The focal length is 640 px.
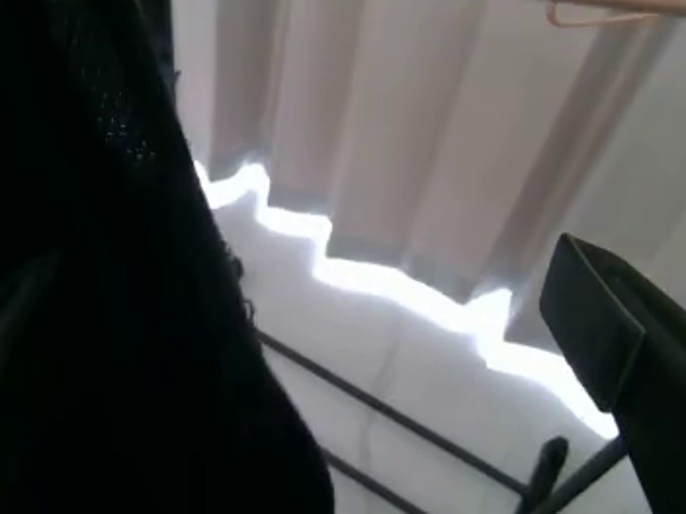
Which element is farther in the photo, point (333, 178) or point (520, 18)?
point (333, 178)

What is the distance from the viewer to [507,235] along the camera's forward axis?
1175 mm

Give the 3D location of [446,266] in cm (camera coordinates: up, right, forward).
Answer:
(-2.0, 20.0, 128.0)

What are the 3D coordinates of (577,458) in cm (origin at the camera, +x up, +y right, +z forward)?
(-34.4, 39.6, 111.8)

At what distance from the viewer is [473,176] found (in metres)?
1.136

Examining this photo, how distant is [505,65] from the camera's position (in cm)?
98.5

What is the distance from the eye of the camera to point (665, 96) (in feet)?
2.977

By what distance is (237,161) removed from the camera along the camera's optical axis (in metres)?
1.433

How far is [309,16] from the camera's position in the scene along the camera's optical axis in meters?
1.106

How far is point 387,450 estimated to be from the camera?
1.089 metres

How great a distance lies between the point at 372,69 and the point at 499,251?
0.402 m

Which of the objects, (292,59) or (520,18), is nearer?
(520,18)

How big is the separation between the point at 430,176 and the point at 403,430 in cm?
45.7

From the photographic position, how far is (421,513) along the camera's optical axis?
103.5cm

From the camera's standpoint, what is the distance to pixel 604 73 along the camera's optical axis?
3.036 ft

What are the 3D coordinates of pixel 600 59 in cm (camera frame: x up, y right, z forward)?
(27.0, 34.9, 91.5)

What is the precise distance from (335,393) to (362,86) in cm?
55.1

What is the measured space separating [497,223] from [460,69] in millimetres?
290

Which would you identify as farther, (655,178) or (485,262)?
(485,262)

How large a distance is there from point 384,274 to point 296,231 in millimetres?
206

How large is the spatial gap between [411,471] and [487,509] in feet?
0.434
